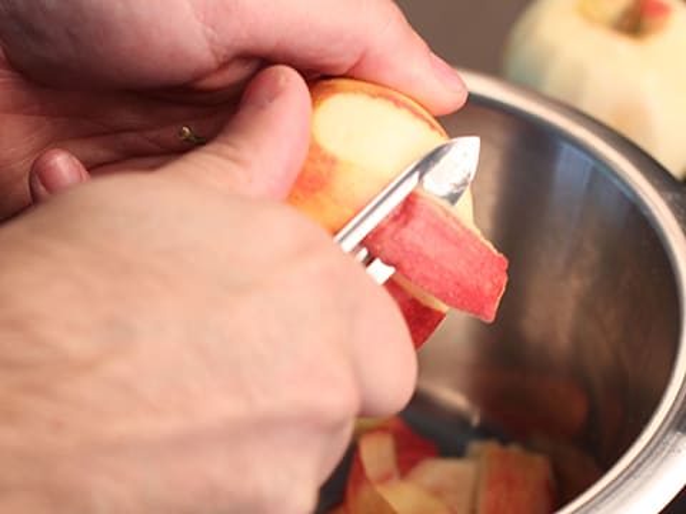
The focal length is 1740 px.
Please report the distance between the lens and the apple peel at column 442, row 256.
Answer: 17.9 inches
From the camera, how far is the point at column 455, row 336?
Answer: 24.8 inches
Work out how far the point at column 315, row 77 is from the camera's viewpoint.
Answer: 19.4 inches
Is the point at column 232, row 139 nearer to the point the photo was taken from than the point at column 683, row 56?
Answer: Yes
Quick check: how far is the apple peel at column 442, row 256 from the point at column 232, row 139?
Answer: 2.7 inches
